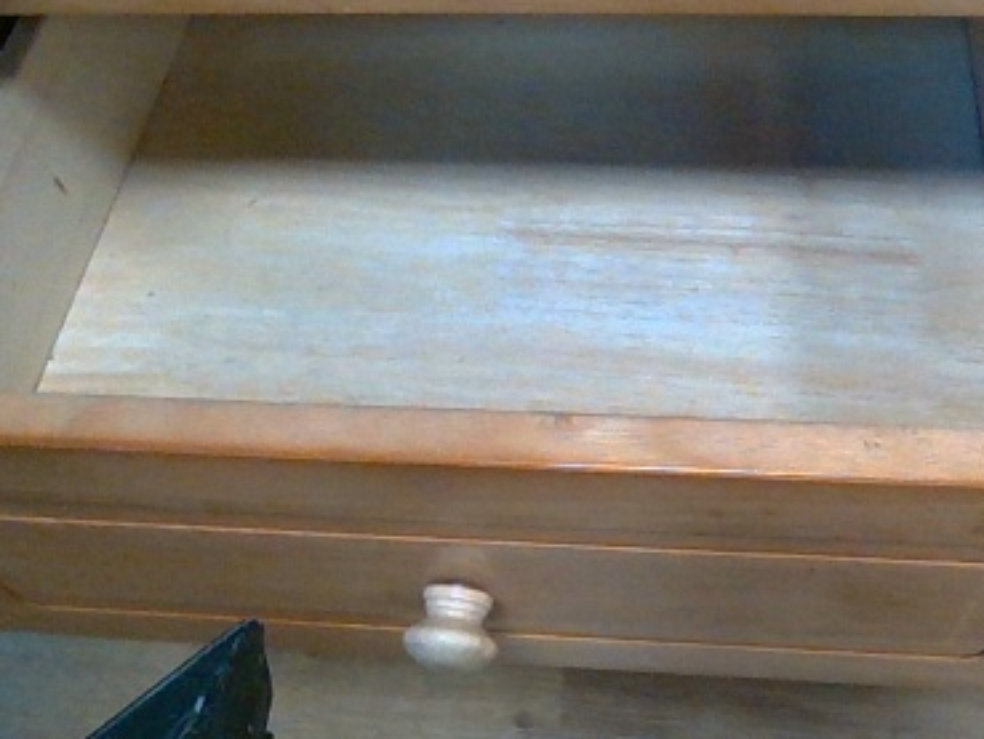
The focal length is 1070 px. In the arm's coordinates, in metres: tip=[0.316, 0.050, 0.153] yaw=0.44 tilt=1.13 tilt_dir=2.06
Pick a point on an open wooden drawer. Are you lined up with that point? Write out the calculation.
Open wooden drawer: pixel (492, 446)
Going straight down, the gripper lands: below the image
Gap right in the image ~ -0.039 m
Gap up in the image ~ 0.080 m
Image right, in the arm's axes = (cos(yaw), sin(yaw)) = (cos(0.44), sin(0.44)) = (0.905, 0.426)
Image up, in the arm's axes = (-sin(yaw), cos(yaw)) = (-0.426, 0.905)
Move = gap right * image right + gap up * image up = -0.039 * (0.905, 0.426) + 0.080 * (-0.426, 0.905) = (-0.069, 0.056) m
Target = tip + move = (0.316, 0.050) + (-0.069, 0.056) = (0.247, 0.106) m
Length of the move = sqrt((-0.069)**2 + 0.056**2) = 0.089 m
Lined up (within 0.02 m)? 0.089 >= 0.02, so no
